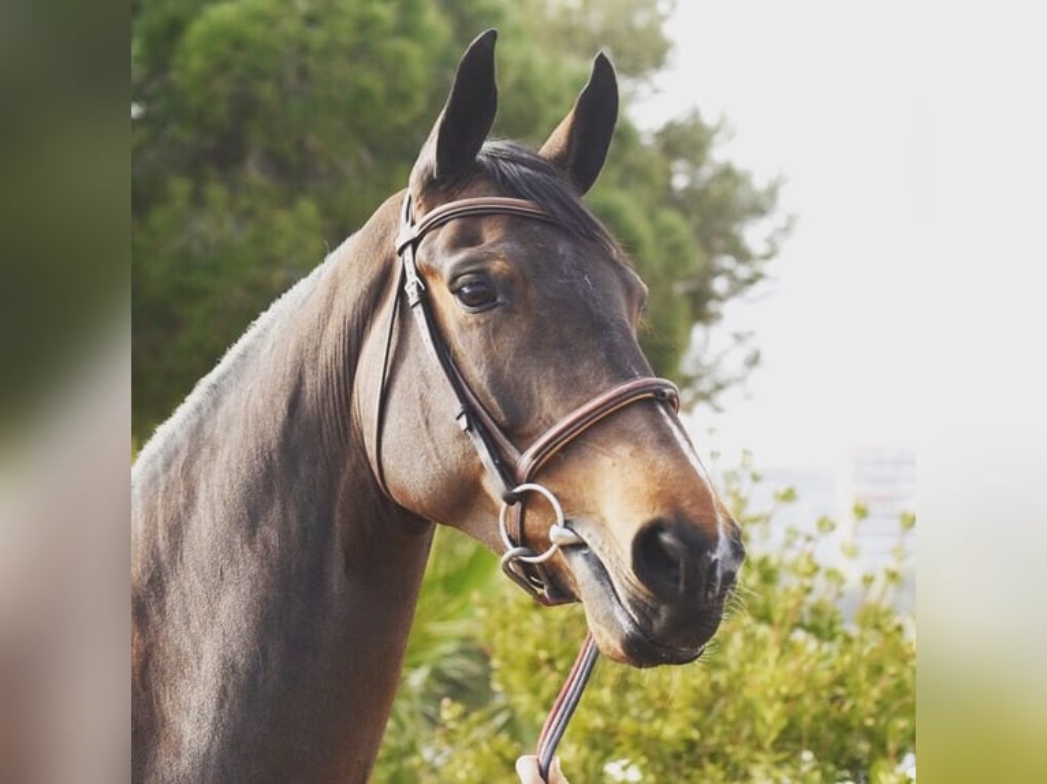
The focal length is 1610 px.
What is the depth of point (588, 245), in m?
1.567
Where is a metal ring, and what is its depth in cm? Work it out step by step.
Pixel: (556, 523)
Edge pixels: (526, 562), (536, 482)
Apparent size = √((536 − 526)² + (562 − 482)²) = 81 px
True size ≈ 7.5 cm
Depth = focal length × true size / apparent size = 1610 × 7.5 / 81 = 149.1 cm
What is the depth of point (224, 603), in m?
1.633
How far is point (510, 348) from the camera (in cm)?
151.6
